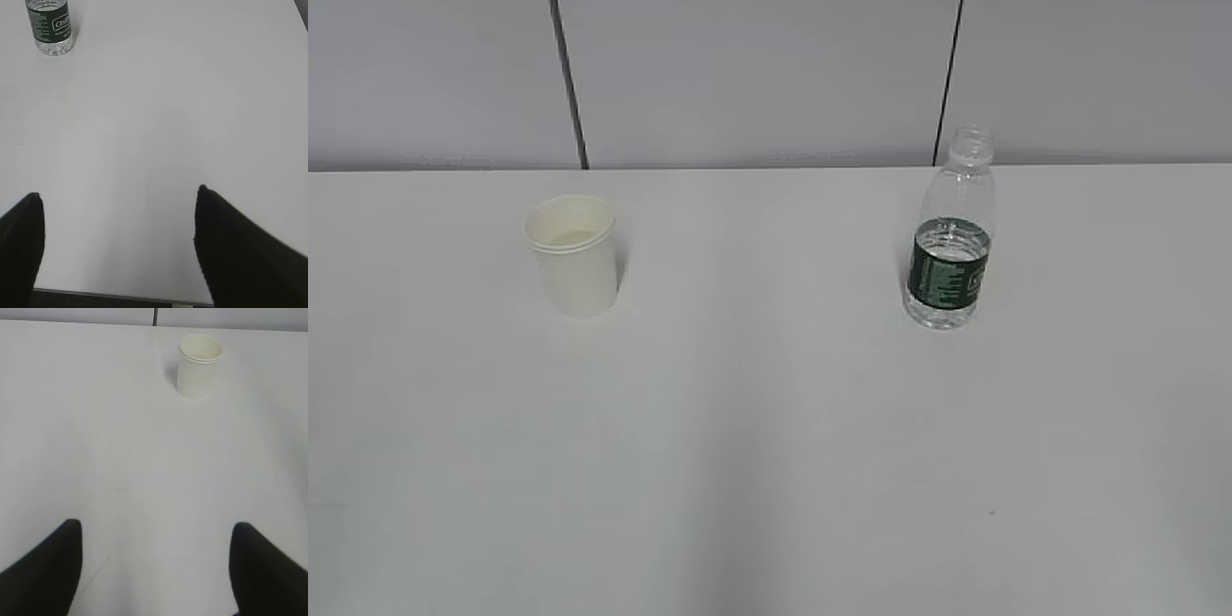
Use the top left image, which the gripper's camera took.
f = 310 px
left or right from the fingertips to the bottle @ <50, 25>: left
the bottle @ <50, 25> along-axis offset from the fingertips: 39.6 cm
